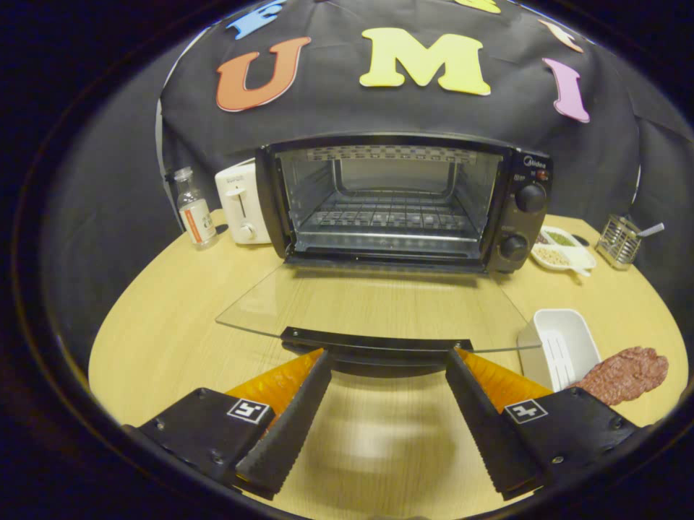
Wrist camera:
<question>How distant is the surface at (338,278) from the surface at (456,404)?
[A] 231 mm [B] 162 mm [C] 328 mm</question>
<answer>A</answer>
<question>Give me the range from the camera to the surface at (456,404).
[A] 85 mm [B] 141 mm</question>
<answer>B</answer>
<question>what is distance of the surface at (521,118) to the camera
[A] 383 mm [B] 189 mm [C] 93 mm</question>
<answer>A</answer>
